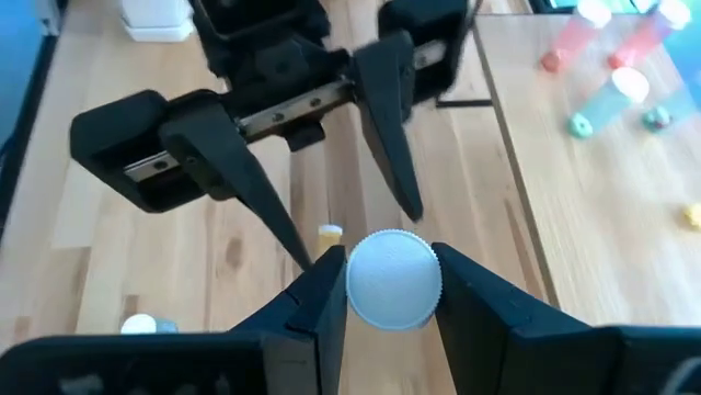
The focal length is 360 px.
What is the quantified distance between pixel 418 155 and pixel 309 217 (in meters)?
0.165

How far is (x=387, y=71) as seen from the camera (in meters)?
0.161

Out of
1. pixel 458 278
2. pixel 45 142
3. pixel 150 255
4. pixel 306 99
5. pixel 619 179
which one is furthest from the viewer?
pixel 45 142

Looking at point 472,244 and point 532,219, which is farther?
point 472,244

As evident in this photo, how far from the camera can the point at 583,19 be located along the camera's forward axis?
0.291 metres

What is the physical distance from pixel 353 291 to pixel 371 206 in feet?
1.122

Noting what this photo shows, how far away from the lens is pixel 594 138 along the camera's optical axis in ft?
1.046

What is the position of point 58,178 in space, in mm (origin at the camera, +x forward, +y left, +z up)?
(417, 355, 23)

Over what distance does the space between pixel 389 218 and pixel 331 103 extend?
0.273m

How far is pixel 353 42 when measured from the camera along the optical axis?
21.00 inches

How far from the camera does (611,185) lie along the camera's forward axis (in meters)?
0.303

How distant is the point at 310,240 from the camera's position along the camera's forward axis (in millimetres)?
413

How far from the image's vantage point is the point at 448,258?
9.3cm

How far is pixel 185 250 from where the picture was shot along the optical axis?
1.301 ft

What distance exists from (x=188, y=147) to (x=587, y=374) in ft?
0.496

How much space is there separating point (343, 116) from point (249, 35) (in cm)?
32.0

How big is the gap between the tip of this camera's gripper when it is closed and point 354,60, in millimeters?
96

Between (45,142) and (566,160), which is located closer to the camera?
(566,160)

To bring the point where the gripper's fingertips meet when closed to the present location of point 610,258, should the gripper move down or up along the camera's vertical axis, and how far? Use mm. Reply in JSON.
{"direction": "down", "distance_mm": 29}

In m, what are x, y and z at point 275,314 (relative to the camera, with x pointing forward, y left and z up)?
(0.064, 0.015, -0.021)

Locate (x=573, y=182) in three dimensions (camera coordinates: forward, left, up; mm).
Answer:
(299, -183, 13)

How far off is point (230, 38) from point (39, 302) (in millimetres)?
385

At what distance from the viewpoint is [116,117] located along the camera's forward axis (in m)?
0.141

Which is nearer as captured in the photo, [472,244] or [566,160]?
[566,160]

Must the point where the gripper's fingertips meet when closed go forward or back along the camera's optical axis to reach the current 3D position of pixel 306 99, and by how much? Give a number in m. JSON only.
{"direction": "forward", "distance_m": 0.055}

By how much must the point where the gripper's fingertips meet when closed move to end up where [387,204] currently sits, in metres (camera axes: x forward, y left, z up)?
(0.328, -0.026, 0.010)

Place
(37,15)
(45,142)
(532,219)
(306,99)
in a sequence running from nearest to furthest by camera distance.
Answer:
(306,99) → (532,219) → (45,142) → (37,15)
